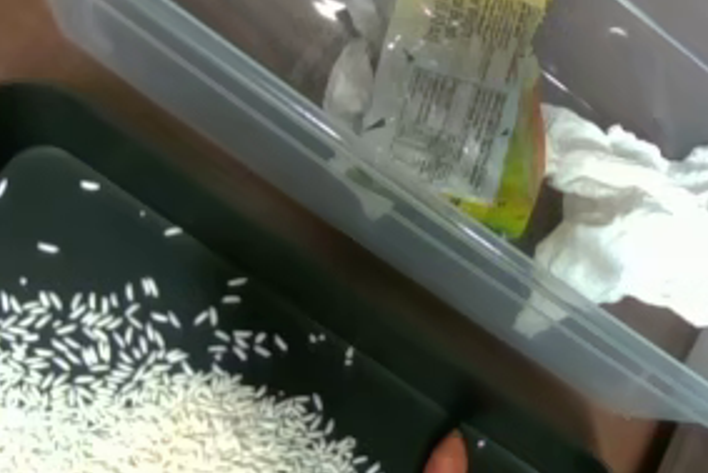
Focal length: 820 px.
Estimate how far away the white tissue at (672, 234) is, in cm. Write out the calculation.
True size ≈ 6.2 cm
Edge pixels: (656, 304), (692, 153)
Size in the image = sqrt((692 - 656)^2 + (304 - 153)^2) = 155 px
Distance = focal length * true size / size in the image = 820 * 6.2 / 155 = 32.8 cm
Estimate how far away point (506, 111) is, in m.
0.275
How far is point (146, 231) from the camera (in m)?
0.299
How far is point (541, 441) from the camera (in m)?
0.320
